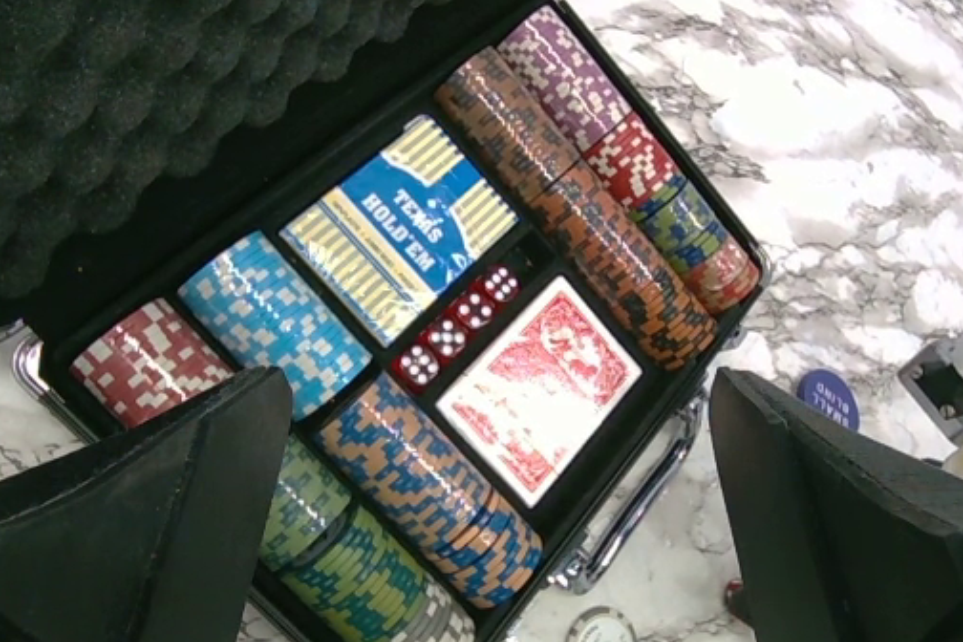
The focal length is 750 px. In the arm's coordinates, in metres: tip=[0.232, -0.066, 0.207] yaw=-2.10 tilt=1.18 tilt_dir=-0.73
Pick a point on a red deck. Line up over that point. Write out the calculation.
Red deck: at (543, 386)
Spot straight below the gripper: (330, 433)
Error right in the image ~ 0.100 m
Error up in the image ~ 0.026 m
Image right, in the arm's axes = (cos(yaw), sin(yaw)) = (cos(-2.10), sin(-2.10)) = (-0.505, -0.863)
Image up, in the arm's axes = (-sin(yaw), cos(yaw)) = (0.863, -0.505)
Move = error right * image right + error up * image up = 0.100 * (-0.505, -0.863) + 0.026 * (0.863, -0.505) = (-0.028, -0.099) m
New position = tip + move = (0.232, -0.066) + (-0.028, -0.099) = (0.204, -0.165) m
Distance to move = sqrt((-0.028)**2 + (-0.099)**2) = 0.103 m
Lined up before moving (within 0.02 m)? 0.103 >= 0.02, so no
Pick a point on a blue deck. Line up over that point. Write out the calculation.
Blue deck: at (402, 230)
Spot straight below the gripper: (330, 433)
Error right in the image ~ 0.028 m
Error up in the image ~ 0.089 m
Image right, in the arm's axes = (cos(yaw), sin(yaw)) = (cos(-2.10), sin(-2.10)) = (-0.505, -0.863)
Image up, in the arm's axes = (-sin(yaw), cos(yaw)) = (0.863, -0.505)
Move = error right * image right + error up * image up = 0.028 * (-0.505, -0.863) + 0.089 * (0.863, -0.505) = (0.063, -0.069) m
New position = tip + move = (0.232, -0.066) + (0.063, -0.069) = (0.295, -0.135) m
Distance to move = sqrt(0.063**2 + (-0.069)**2) = 0.093 m
Lined up before moving (within 0.02 m)? 0.093 >= 0.02, so no
